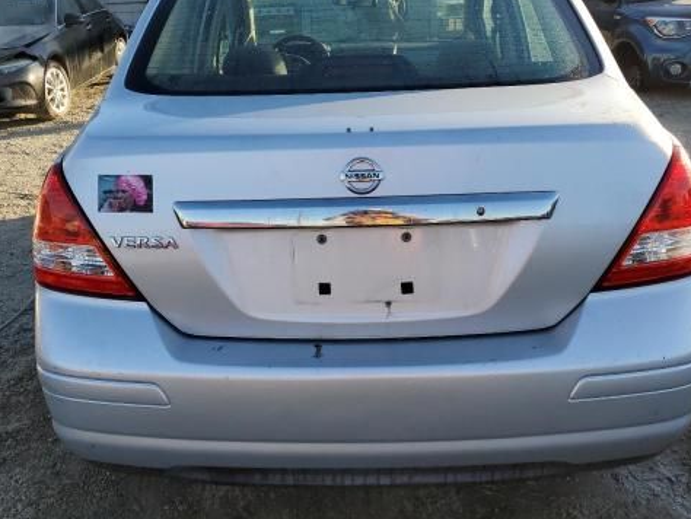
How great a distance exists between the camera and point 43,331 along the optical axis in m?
1.86

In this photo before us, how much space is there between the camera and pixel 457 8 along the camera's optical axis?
7.93 feet

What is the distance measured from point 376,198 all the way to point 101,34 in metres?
9.20

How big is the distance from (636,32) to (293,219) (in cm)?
781

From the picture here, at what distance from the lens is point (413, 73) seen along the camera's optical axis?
2.16 m

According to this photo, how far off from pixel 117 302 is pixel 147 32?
39.5 inches

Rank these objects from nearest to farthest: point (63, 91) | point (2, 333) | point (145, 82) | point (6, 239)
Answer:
1. point (145, 82)
2. point (2, 333)
3. point (6, 239)
4. point (63, 91)

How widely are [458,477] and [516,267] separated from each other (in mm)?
532

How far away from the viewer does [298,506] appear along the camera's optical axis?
2.33 m

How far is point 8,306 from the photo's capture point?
3.68 metres

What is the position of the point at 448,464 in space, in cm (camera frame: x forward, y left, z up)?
(181, -24, -48)

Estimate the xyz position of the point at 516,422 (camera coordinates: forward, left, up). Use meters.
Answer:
(1.74, -0.39, -0.37)

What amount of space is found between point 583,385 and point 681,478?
0.92m

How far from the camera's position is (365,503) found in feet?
7.67

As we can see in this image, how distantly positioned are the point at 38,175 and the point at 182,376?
4.86 meters

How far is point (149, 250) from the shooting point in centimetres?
174

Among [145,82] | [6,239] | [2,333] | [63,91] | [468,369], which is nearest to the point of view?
[468,369]

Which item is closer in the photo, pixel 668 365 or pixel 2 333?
pixel 668 365

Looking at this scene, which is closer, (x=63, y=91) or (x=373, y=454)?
(x=373, y=454)

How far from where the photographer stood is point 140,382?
5.76ft

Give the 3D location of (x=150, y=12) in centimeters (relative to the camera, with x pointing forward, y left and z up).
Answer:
(245, 64, 81)

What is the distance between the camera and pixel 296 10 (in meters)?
2.50

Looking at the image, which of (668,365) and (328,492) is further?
(328,492)
